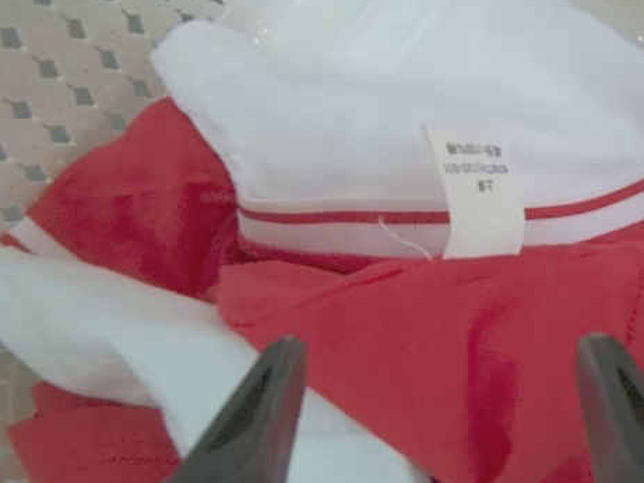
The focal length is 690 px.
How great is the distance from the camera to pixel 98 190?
0.18 metres

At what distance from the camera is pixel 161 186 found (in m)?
0.19

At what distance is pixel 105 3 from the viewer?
0.16 meters

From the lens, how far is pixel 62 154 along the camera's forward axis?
17.2 cm

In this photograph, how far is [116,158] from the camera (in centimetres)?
18.3

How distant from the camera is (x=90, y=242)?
0.602 feet
